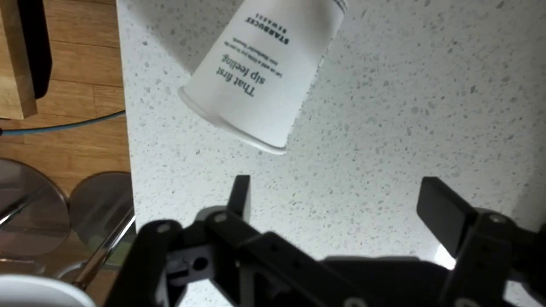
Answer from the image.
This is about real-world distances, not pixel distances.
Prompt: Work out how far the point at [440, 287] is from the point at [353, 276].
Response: Roughly 0.023 m

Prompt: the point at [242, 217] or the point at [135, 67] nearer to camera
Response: The point at [242, 217]

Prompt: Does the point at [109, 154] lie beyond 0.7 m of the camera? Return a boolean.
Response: True

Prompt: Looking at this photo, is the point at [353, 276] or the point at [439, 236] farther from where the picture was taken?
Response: The point at [439, 236]

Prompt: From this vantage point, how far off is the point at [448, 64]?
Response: Roughly 0.227 m

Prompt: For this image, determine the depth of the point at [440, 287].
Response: Roughly 0.083 m

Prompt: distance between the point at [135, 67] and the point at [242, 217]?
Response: Roughly 0.164 m

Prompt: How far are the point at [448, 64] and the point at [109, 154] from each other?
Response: Roughly 1.337 m

